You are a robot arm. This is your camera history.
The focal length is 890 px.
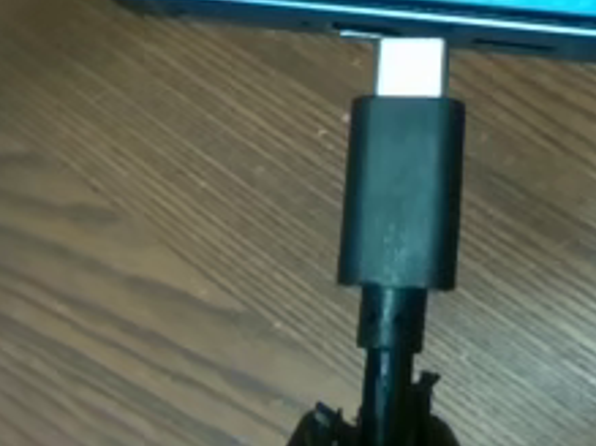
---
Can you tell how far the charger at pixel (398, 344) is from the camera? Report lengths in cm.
8.9
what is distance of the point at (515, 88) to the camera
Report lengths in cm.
31.4
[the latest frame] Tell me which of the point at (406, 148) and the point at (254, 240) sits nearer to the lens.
point at (406, 148)
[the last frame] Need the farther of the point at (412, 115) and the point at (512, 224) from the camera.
point at (512, 224)
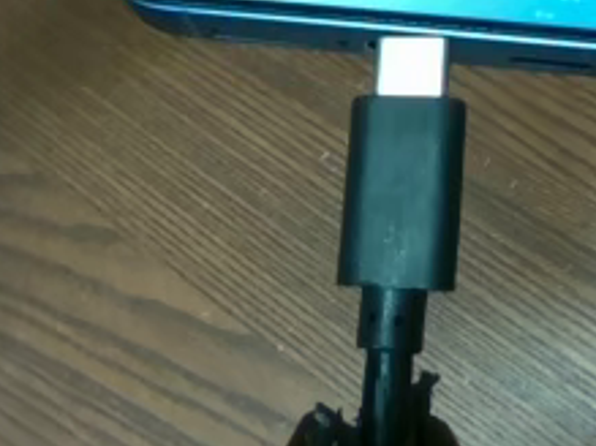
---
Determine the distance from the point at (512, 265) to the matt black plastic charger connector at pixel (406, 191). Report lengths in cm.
22.5
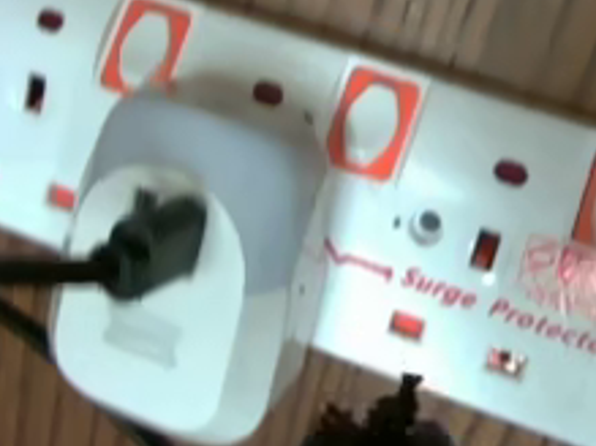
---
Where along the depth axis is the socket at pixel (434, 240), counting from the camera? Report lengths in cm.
18.3
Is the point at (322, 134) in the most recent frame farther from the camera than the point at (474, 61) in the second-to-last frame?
yes
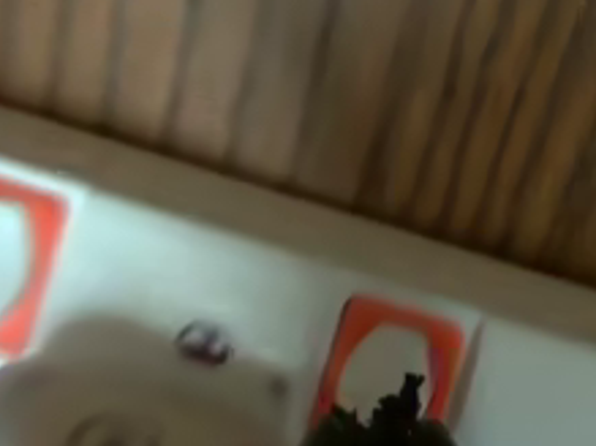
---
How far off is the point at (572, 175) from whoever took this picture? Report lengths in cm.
11.7
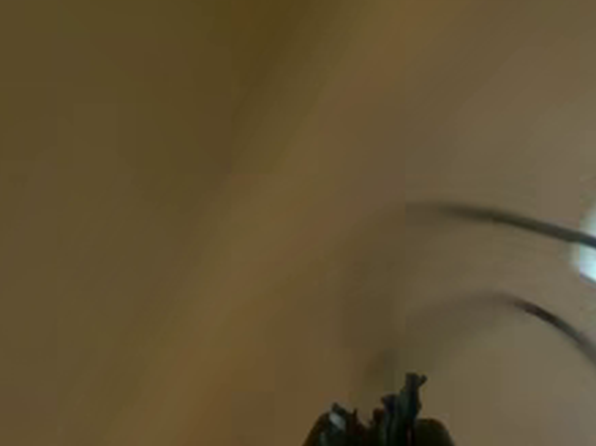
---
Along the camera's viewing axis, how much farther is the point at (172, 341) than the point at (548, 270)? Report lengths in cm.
17.2
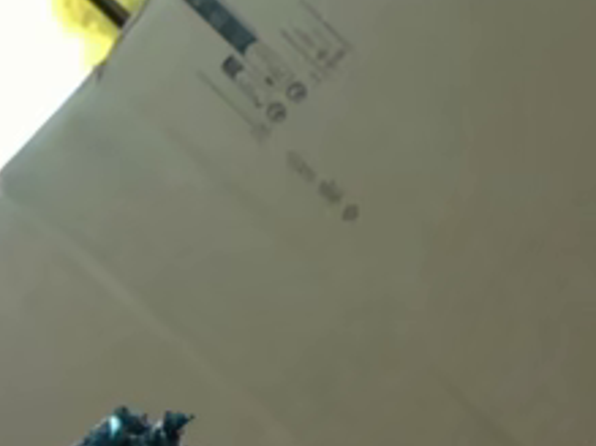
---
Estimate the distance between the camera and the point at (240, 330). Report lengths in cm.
78.8
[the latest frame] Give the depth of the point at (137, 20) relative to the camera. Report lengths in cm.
72.0
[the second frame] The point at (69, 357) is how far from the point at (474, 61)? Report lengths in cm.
29.0
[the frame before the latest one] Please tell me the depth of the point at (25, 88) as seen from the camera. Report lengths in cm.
49.2
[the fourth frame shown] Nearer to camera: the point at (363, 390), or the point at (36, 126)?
point at (363, 390)
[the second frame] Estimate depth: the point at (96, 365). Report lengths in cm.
35.3
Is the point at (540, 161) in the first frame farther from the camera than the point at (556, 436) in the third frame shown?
yes
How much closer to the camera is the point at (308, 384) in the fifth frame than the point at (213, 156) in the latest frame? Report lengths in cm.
16.1
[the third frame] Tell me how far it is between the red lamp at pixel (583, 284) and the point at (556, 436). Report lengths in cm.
3.5
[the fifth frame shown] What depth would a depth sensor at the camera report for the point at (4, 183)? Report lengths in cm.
51.7
